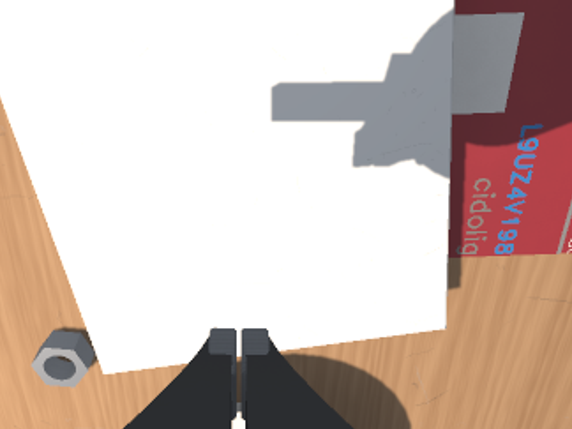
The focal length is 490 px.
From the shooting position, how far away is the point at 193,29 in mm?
167

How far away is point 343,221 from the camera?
207mm

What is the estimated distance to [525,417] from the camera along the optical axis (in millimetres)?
311

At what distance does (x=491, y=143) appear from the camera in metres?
0.228

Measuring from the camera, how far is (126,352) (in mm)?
227

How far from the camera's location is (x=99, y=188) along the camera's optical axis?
0.621 ft

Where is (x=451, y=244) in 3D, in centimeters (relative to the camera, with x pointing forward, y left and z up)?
(25.0, -7.9, -1.4)

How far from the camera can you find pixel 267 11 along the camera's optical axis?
0.550ft

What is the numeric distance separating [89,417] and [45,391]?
0.031 m

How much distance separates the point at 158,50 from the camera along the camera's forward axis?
169 millimetres

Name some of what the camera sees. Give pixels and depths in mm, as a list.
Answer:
- box (225, 103): 180 mm
- nut (62, 368): 256 mm

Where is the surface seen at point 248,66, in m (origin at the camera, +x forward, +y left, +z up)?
(0.175, 0.014, 0.053)
